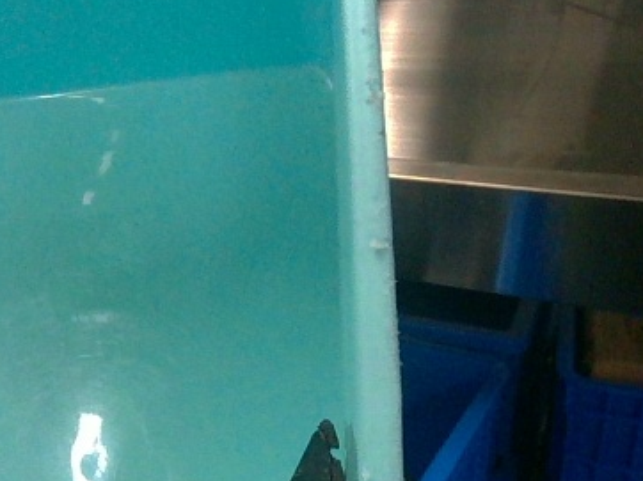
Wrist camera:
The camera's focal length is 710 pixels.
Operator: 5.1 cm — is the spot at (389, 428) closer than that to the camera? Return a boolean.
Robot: False
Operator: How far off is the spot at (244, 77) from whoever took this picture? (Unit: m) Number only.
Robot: 0.184
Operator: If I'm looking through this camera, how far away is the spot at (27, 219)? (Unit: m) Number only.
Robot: 0.182
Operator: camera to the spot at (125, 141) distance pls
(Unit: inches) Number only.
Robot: 7.3
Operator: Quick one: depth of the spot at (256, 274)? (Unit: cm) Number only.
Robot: 17.1
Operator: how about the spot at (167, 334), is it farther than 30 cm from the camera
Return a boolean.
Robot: False
